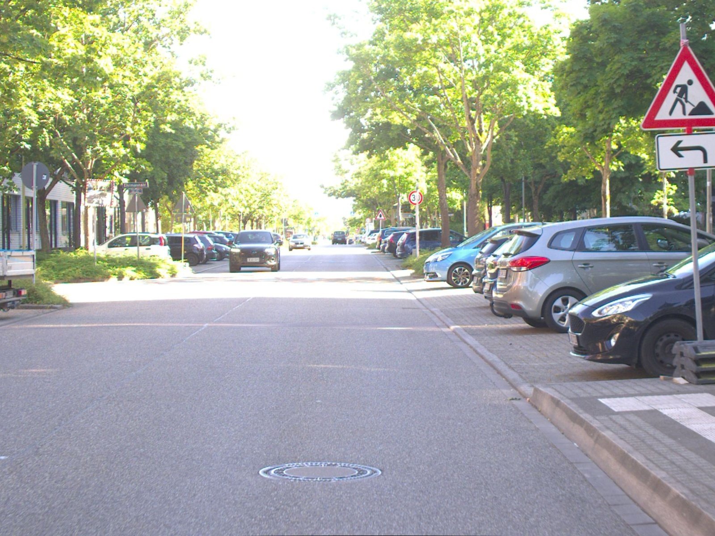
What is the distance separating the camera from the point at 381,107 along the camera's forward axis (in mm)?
54911

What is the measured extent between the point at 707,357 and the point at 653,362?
179 cm

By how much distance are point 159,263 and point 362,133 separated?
12.6 metres

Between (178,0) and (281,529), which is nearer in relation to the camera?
(281,529)

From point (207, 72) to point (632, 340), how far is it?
38.0 meters

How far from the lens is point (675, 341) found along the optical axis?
47.4 ft

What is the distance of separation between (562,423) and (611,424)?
1.55 metres

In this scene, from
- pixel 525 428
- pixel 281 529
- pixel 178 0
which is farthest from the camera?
pixel 178 0

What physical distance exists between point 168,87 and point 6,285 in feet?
84.0

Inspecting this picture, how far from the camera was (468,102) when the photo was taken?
184 ft

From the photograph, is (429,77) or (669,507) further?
(429,77)

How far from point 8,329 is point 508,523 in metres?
17.2

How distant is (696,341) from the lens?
14.5 m

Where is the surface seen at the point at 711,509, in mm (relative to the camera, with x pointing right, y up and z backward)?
(1747, -1185, -7564)

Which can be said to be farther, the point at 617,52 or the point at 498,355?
the point at 617,52

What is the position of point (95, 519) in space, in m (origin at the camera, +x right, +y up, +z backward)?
(-1.39, -1.33, -8.16)

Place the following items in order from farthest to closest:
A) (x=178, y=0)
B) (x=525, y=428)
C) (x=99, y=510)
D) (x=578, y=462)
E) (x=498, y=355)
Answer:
(x=178, y=0)
(x=498, y=355)
(x=525, y=428)
(x=578, y=462)
(x=99, y=510)

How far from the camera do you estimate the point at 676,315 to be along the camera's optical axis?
14315 millimetres

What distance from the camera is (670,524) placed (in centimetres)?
808

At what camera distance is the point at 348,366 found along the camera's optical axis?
16956 millimetres

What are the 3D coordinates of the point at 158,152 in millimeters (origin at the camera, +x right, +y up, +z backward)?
(-8509, 4918, -65463)

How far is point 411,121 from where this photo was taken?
61.0 meters

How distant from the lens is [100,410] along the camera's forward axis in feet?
42.3
